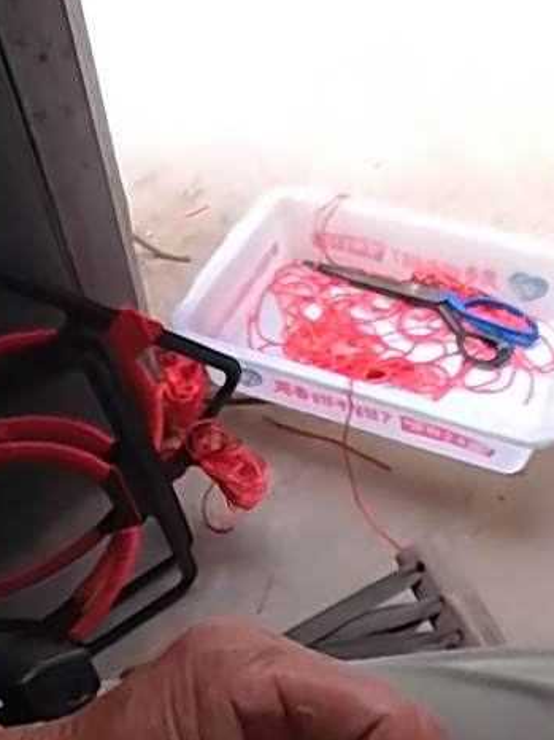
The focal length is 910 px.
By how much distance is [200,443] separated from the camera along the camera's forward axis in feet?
2.699

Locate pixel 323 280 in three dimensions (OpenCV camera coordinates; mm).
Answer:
(56, -109, 1098)

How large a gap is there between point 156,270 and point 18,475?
439mm

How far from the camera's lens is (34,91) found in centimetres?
56.8

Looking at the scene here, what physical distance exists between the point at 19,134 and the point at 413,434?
1.678 feet

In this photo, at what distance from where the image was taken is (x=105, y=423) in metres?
0.732

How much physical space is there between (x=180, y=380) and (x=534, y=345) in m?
0.397

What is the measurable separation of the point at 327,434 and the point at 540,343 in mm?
263

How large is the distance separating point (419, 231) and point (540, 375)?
221mm

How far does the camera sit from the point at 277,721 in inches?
8.63

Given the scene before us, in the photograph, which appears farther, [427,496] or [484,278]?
[484,278]

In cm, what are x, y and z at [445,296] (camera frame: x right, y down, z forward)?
(19.7, -8.7, 106.6)

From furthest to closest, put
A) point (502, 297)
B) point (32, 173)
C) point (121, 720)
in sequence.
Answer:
point (502, 297) → point (32, 173) → point (121, 720)

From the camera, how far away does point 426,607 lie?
2.025 ft

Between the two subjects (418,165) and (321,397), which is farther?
(418,165)

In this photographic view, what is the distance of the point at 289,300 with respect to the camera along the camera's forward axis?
1071 mm

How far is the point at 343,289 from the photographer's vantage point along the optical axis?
1.091 meters

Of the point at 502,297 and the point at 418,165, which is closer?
the point at 502,297

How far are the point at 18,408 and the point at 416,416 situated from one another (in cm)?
39.5

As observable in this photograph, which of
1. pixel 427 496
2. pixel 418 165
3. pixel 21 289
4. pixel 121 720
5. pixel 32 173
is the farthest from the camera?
pixel 418 165

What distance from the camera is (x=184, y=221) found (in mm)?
1198

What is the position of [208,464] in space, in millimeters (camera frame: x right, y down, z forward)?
(-63, 87, 838)

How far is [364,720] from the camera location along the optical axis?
218 millimetres
